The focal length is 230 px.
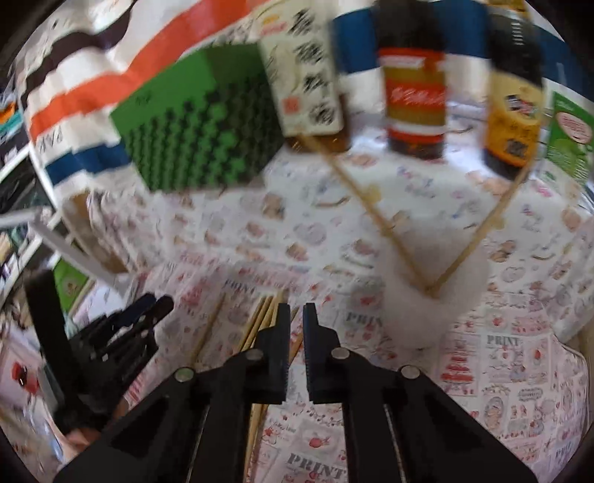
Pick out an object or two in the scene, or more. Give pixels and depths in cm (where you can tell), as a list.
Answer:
- frosted plastic cup (431,302): 13.2 cm
- green drink carton (568,133)

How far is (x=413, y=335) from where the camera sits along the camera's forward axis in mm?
182

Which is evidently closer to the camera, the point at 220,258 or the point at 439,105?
the point at 439,105

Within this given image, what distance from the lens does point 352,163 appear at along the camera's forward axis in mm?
185

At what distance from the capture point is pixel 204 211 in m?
0.282

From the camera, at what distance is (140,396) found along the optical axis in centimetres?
19.5

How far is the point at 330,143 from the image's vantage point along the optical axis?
0.200 m

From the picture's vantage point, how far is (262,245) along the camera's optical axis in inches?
11.78

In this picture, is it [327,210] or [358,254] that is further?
[358,254]

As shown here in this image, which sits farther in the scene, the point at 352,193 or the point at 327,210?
the point at 327,210

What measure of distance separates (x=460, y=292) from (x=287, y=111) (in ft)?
0.708

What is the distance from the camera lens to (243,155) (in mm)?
182

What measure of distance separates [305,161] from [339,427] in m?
0.252

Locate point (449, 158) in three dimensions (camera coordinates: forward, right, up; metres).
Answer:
(0.168, 0.148, 0.088)

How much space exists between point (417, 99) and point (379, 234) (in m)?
0.138

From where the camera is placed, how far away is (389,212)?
198mm

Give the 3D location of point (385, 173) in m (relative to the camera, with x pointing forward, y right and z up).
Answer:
(0.173, 0.076, 0.065)

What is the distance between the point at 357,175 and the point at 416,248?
9.4 cm
